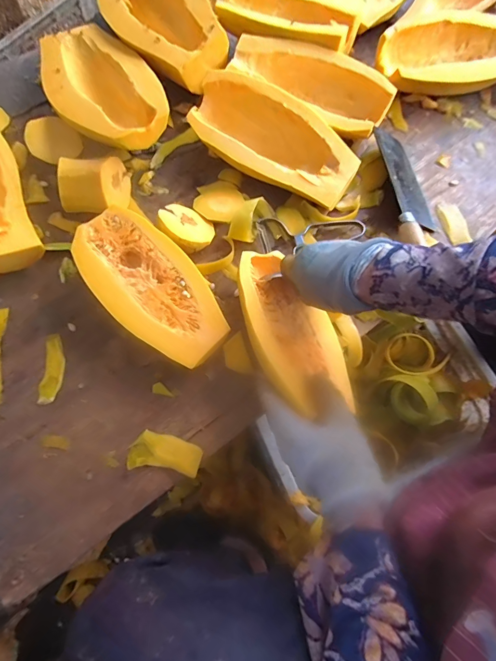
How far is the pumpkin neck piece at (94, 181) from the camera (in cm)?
49.1
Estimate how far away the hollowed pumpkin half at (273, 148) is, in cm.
53.0
